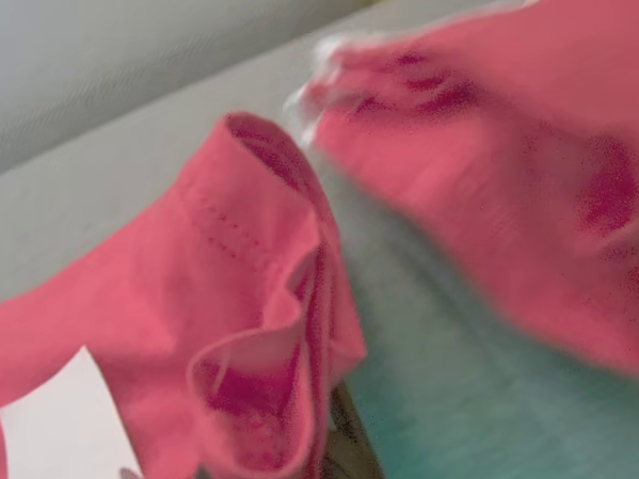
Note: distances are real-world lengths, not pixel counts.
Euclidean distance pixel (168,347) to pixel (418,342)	6.3 centimeters
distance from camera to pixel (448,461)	10.9 centimeters
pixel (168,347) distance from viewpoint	12.5 centimeters
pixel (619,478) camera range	10.1 centimeters
